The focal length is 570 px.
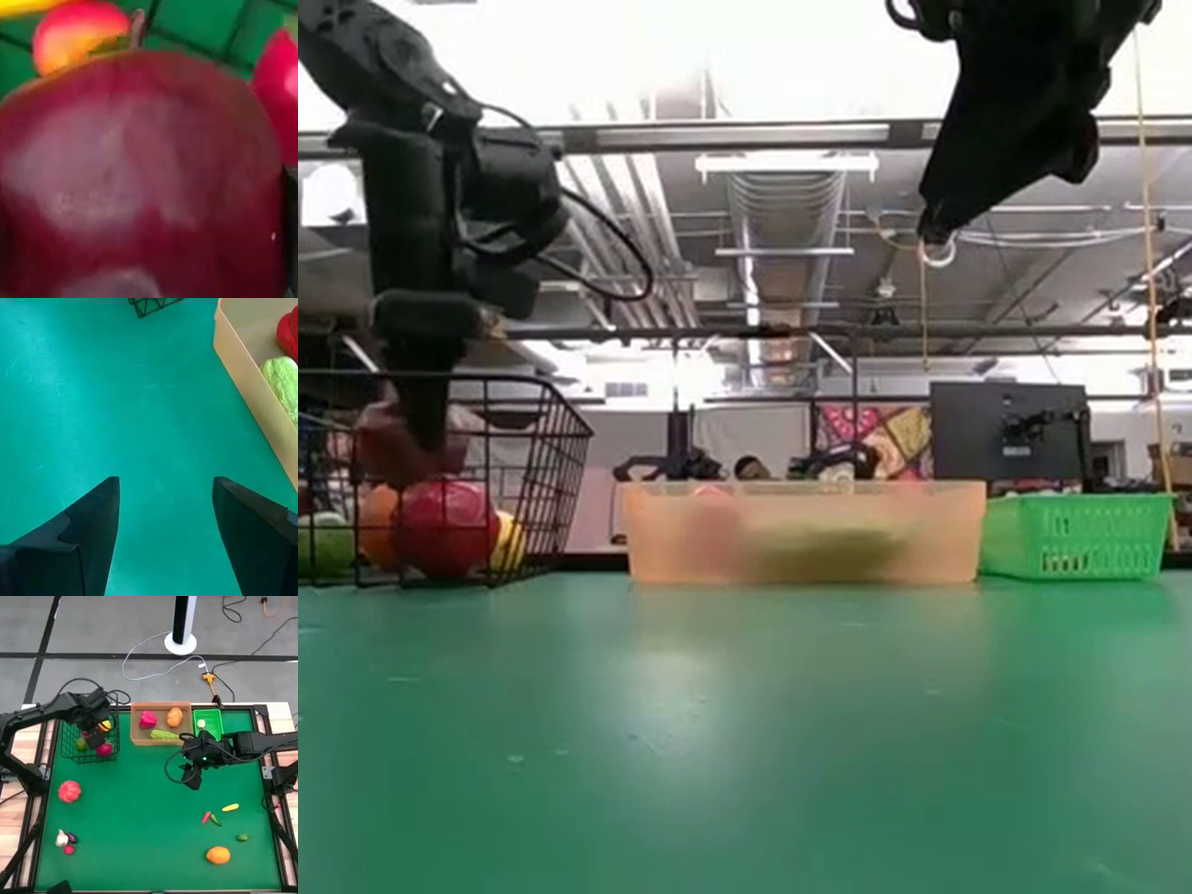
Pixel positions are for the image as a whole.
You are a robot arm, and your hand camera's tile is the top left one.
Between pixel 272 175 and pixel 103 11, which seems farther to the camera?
pixel 103 11

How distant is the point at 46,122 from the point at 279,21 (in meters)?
0.12

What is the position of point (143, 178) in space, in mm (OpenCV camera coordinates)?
(-1, 4, 90)

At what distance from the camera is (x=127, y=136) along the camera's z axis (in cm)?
9.2

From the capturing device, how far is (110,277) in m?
0.09

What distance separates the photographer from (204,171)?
3.66 inches

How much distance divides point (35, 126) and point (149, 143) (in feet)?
0.07

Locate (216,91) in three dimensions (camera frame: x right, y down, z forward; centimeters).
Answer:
(1.2, -1.0, 10.1)

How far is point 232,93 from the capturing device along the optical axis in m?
0.10

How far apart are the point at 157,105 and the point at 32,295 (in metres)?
0.04

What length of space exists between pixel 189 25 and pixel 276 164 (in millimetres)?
102

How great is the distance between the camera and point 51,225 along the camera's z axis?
9.2cm

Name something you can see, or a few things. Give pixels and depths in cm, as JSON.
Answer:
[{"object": "dark red apple", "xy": [131, 215], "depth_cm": 8.9}]

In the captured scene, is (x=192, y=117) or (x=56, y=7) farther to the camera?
(x=56, y=7)

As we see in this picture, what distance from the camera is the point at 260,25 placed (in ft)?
0.64

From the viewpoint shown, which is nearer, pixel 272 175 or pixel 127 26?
pixel 272 175

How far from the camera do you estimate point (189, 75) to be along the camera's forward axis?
0.329 ft

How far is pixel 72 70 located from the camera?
0.10 metres
